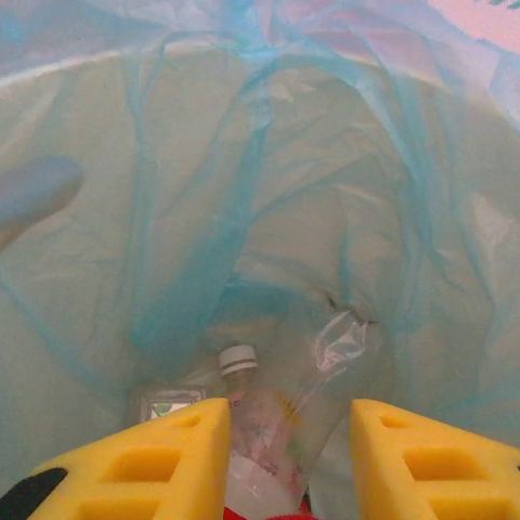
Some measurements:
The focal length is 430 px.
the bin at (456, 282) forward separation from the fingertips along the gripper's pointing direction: 9.0 centimetres
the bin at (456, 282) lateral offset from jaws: Right: 7.1 centimetres
